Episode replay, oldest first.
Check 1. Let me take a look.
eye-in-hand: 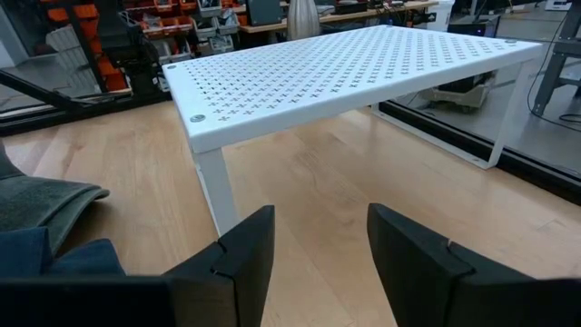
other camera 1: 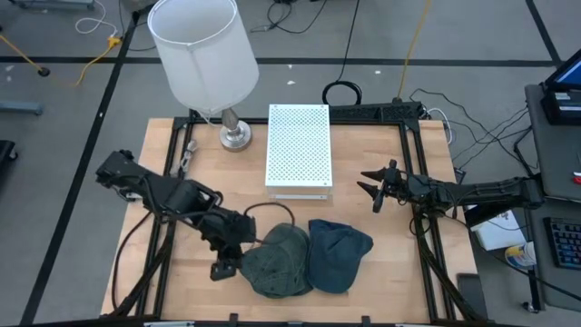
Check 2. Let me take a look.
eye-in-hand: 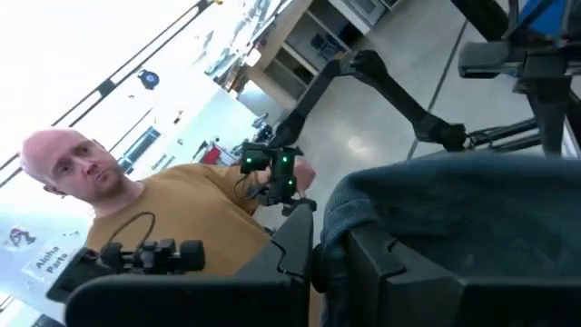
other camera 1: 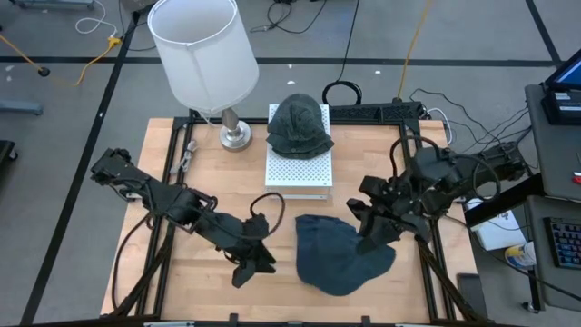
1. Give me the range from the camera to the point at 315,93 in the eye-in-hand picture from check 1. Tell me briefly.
Looks like 0.208 m.
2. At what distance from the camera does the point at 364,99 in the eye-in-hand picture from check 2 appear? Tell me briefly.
4.487 m from the camera.
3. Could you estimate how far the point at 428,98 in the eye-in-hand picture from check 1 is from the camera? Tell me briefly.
About 2.534 m.
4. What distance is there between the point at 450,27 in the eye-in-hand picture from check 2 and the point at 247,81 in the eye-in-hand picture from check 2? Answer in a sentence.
It's about 3.460 m.
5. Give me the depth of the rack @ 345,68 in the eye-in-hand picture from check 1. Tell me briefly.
Somewhere near 0.256 m.
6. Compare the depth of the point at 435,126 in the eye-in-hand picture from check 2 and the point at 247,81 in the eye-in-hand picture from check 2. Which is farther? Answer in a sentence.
The point at 247,81 in the eye-in-hand picture from check 2 is deeper.
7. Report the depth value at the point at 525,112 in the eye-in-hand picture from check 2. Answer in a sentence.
It's roughly 1.843 m from the lens.
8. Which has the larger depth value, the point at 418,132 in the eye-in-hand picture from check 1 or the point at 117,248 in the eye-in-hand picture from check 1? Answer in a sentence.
The more distant is the point at 418,132 in the eye-in-hand picture from check 1.
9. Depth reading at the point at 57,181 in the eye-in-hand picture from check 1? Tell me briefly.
Somewhere near 0.312 m.
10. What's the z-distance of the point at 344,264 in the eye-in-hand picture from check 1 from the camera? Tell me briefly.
0.251 m or so.
